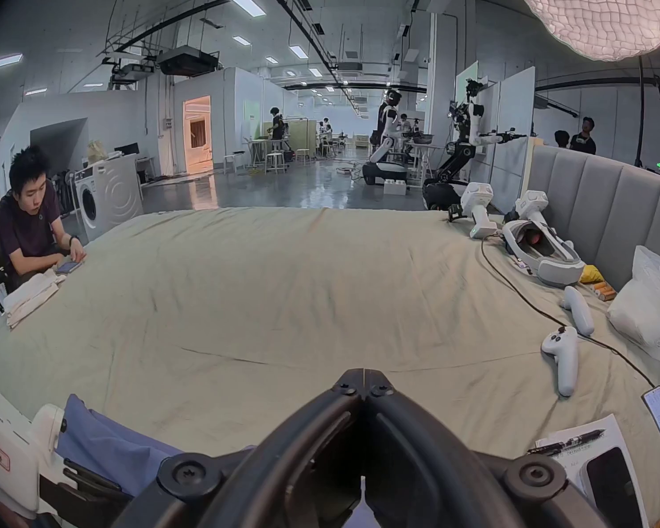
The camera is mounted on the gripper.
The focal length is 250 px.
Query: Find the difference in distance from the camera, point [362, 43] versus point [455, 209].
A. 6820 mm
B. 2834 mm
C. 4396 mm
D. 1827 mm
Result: C
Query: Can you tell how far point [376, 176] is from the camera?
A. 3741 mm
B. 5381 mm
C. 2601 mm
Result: A
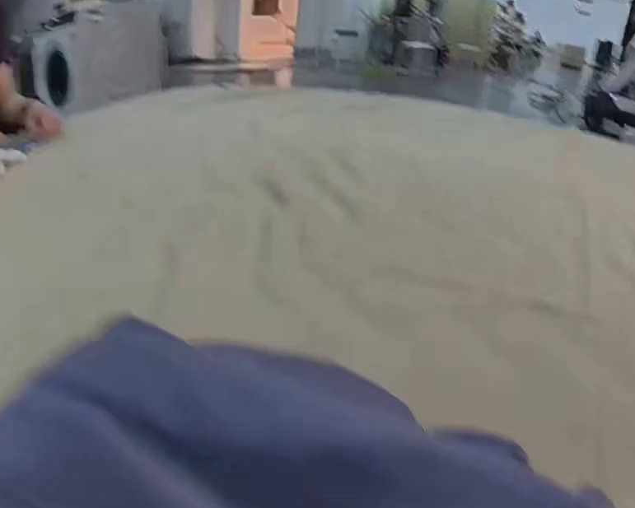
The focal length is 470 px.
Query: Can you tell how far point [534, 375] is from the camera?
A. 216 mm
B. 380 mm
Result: A
